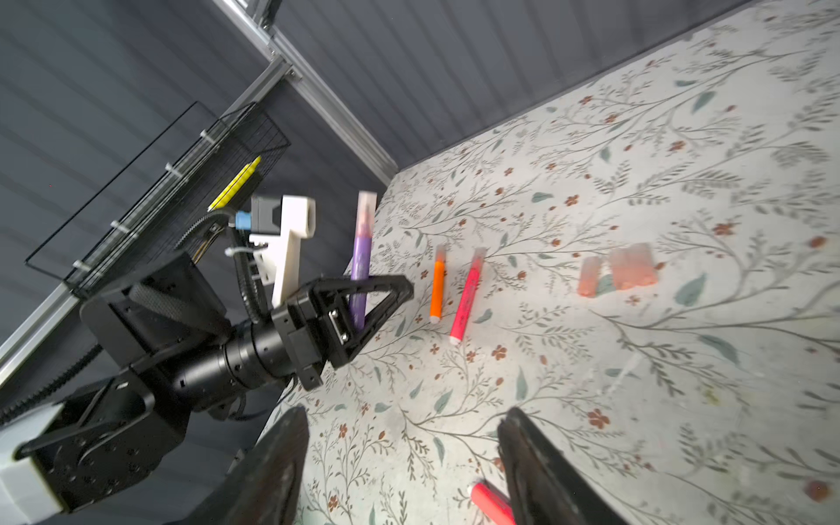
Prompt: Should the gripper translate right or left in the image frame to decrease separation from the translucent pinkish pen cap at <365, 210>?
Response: left

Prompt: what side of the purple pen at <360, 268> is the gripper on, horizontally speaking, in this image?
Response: right

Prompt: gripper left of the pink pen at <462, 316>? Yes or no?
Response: yes

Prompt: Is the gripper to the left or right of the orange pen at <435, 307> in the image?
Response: left

